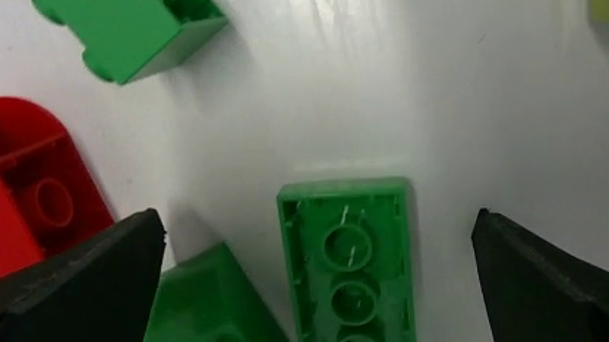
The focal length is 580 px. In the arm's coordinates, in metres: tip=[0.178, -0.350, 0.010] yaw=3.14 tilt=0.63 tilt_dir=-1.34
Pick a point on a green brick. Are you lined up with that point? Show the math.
Green brick: at (344, 228)
Going straight down, the gripper lands at: (316, 226)
Error right in the picture ≈ 0.007 m
Error up in the picture ≈ 0.000 m
Picture right, in the arm's axes = (cos(yaw), sin(yaw)) = (cos(3.14), sin(3.14)) = (-1.000, 0.002)
Picture up, in the arm's axes = (-sin(yaw), cos(yaw)) = (-0.002, -1.000)
Move = error right × picture right + error up × picture up = 0.007 × (-1.000, 0.002) + 0.000 × (-0.002, -1.000) = (-0.007, 0.000) m
Target = tip + move = (0.178, -0.350) + (-0.007, 0.000) = (0.171, -0.350) m
Length of the move = √((-0.007)² + 0.000²) = 0.007 m
Lined up (within 0.02 m)? 0.007 < 0.02, so yes
